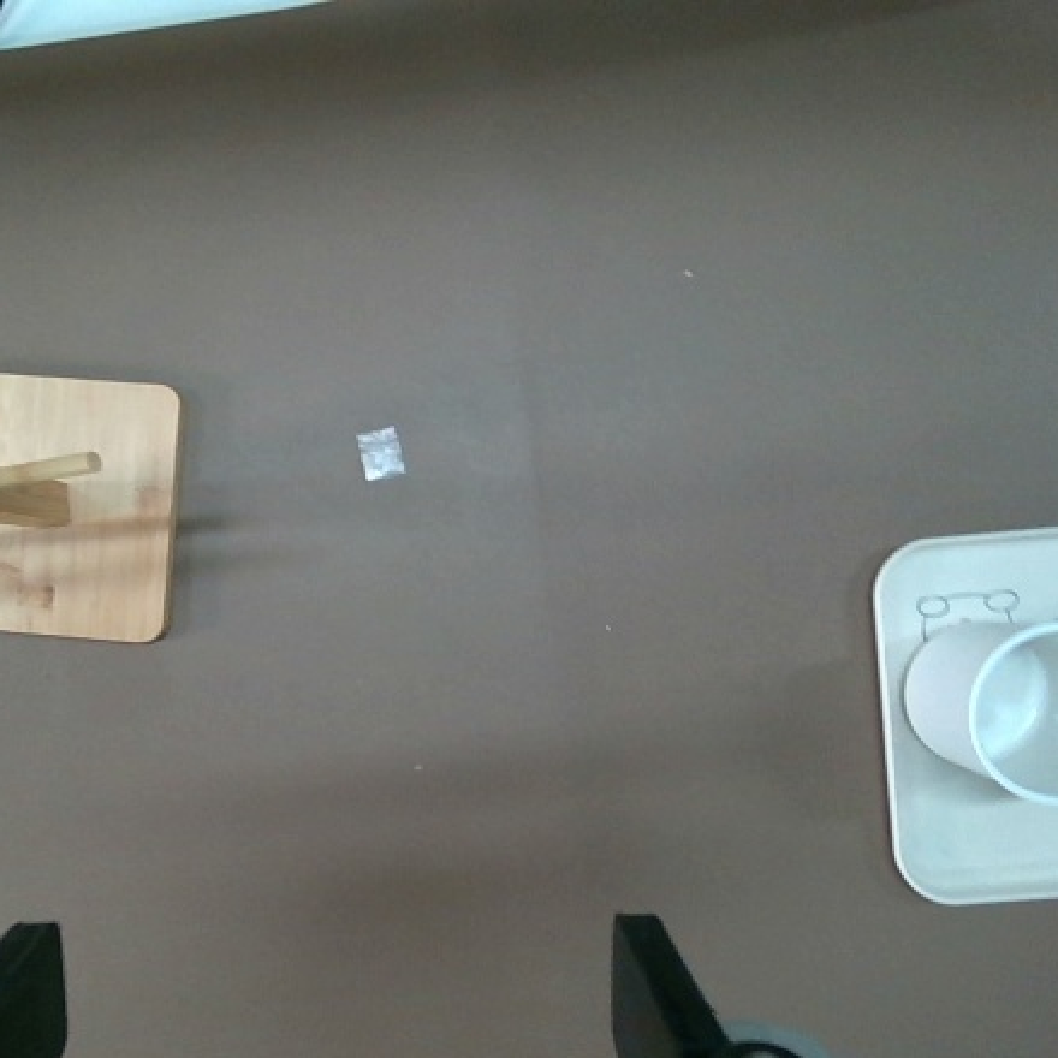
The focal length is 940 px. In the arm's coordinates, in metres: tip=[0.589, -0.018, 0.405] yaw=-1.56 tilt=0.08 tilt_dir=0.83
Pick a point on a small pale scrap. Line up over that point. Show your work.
Small pale scrap: at (381, 446)
Spot straight below the gripper: (428, 667)
Error right in the picture ~ -0.027 m
Error up in the picture ~ 0.136 m
Picture right, in the arm's axes = (cos(yaw), sin(yaw)) = (cos(-1.56), sin(-1.56)) = (0.011, -1.000)
Picture up, in the arm's axes = (-sin(yaw), cos(yaw)) = (1.000, 0.011)
Move = error right * picture right + error up * picture up = -0.027 * (0.011, -1.000) + 0.136 * (1.000, 0.011) = (0.136, 0.028) m
Goal = tip + move = (0.589, -0.018) + (0.136, 0.028) = (0.725, 0.010) m
Length of the move = sqrt(0.136**2 + 0.028**2) = 0.139 m
Lined up before the move (within 0.02 m)? 0.139 >= 0.02, so no
